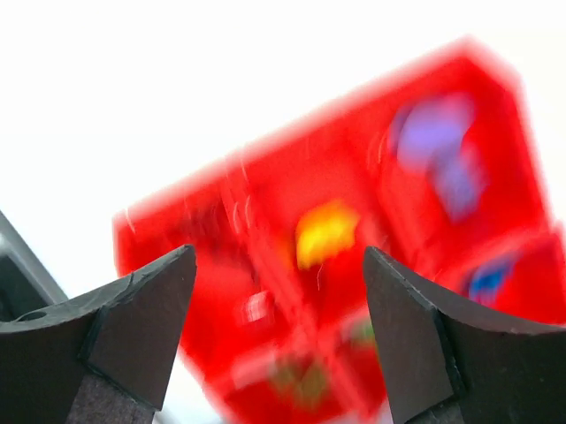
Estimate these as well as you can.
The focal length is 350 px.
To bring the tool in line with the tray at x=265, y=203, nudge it left.
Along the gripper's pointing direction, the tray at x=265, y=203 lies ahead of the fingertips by 0.14 metres.
